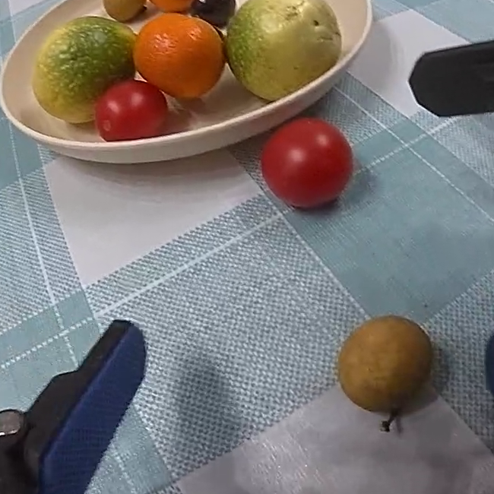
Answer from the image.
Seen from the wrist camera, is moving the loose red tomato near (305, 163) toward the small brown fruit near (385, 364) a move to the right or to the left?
right
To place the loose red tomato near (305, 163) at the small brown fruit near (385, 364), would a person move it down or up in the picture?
down
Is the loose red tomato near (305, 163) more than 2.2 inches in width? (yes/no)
No.
